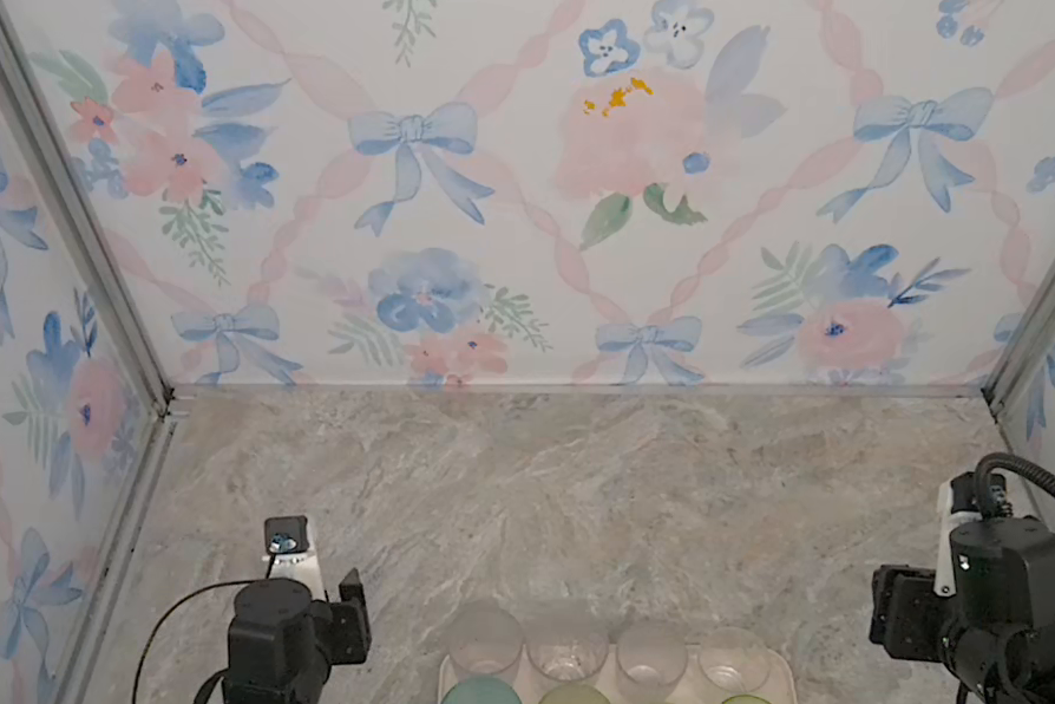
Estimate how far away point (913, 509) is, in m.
1.122
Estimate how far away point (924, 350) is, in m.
1.250
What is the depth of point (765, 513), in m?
1.120
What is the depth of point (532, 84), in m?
0.961
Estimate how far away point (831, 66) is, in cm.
94.4
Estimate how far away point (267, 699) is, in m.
0.647
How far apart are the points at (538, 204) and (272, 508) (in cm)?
50.6
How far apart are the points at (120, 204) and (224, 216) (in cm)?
11.9
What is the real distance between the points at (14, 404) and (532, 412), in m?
0.626
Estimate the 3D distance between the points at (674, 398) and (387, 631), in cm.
53.2
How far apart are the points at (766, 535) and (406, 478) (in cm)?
46.4
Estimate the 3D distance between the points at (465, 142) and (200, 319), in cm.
45.0
